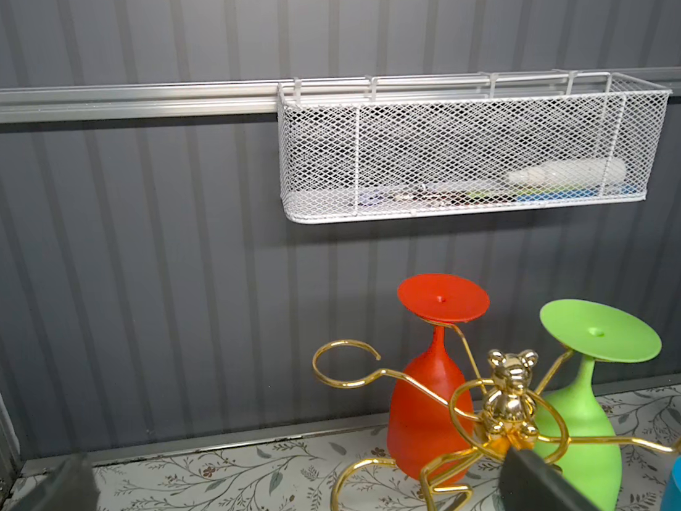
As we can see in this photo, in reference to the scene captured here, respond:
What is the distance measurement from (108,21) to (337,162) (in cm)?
28.4

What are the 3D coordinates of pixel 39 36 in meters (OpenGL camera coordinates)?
(-0.317, 0.215, -0.395)

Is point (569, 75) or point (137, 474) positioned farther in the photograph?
point (137, 474)

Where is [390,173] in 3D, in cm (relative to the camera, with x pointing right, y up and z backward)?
(4.6, 7.4, -40.4)

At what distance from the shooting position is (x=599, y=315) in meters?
0.357

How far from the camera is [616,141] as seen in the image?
0.443 metres

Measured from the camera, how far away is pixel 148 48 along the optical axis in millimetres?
423

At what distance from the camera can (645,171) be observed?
0.475 meters

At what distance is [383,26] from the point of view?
0.468m

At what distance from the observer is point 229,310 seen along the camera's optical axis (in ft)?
1.869

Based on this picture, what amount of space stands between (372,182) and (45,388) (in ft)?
1.744

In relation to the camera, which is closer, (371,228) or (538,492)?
(538,492)

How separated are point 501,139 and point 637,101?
0.454 feet

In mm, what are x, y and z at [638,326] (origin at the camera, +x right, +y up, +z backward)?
(225, -49, -345)

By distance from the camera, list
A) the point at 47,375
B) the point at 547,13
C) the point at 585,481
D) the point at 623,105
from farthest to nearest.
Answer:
1. the point at 47,375
2. the point at 547,13
3. the point at 623,105
4. the point at 585,481

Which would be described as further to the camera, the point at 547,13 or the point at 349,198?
the point at 547,13

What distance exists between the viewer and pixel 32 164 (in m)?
0.440

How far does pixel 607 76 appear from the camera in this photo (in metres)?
0.523

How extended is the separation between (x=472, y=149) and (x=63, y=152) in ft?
1.469

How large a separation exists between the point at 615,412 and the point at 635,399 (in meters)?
0.054

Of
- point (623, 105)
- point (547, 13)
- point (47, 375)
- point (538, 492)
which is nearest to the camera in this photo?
point (538, 492)

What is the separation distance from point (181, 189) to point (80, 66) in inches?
6.40

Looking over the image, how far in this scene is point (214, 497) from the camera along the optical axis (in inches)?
21.17
